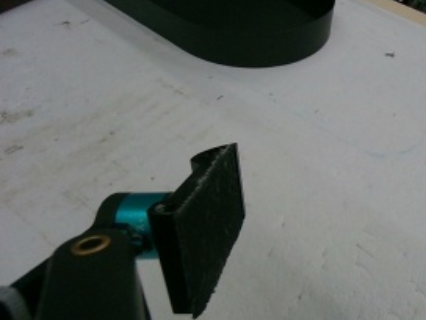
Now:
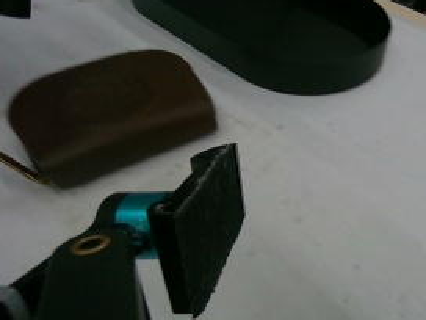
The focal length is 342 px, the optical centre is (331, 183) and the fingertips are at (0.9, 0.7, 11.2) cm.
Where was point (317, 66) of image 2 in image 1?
[256, 38]
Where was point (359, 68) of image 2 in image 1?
[301, 41]
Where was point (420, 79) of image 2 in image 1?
[365, 53]
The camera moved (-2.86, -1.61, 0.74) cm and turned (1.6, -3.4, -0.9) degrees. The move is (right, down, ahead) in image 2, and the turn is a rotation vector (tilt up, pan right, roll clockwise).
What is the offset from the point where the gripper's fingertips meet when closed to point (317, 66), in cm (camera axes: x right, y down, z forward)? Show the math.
Same point in image 1: (256, 38)
Lens distortion: small
Corrected for the turn = (256, 38) rotated by (-1.6, 3.4, 0.9) degrees = (280, 50)
Disparity in x = 280 − 317 = -37 px
Pixels from centre = 280 − 331 = -51 px
Depth = (focal length × move right − pixels from centre × move ahead) / disparity = (342 × (-2.86) − (-51) × 0.74) / (-37) = (-978.12 − (-37.74)) / (-37) = -940.38 / (-37) = 25.4 cm
Right of the camera = (x − centre x) × depth / focal length = (317 − 331) × 25.4 / 342 = -1.0 cm
Down from the camera = (y − centre y) × depth / focal length = (66 − 183) × 25.4 / 342 = -8.7 cm
Offset = (right, down, depth) − fingertips = (-1.0, -8.7, 25.4) − (0.9, 0.7, 11.2) = (-1.9, -9.4, 14.2) cm
Between the fingers? no
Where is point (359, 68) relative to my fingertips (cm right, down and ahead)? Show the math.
Same point in image 1: (301, 41)
Lens distortion: small
Corrected for the turn = (301, 41) rotated by (-1.6, 3.4, 0.9) degrees = (324, 52)
Disparity in x = 324 − 359 = -35 px
Pixels from centre = 324 − 331 = -7 px
Depth = (focal length × move right − pixels from centre × move ahead) / disparity = (342 × (-2.86) − (-7) × 0.74) / (-35) = (-978.12 − (-5.18)) / (-35) = -972.94 / (-35) = 27.8 cm
Right of the camera = (x − centre x) × depth / focal length = (359 − 331) × 27.8 / 342 = 2.3 cm
Down from the camera = (y − centre y) × depth / focal length = (68 − 183) × 27.8 / 342 = -9.3 cm
Offset = (right, down, depth) − fingertips = (2.3, -9.3, 27.8) − (0.9, 0.7, 11.2) = (1.4, -10.0, 16.6) cm
Between the fingers? no
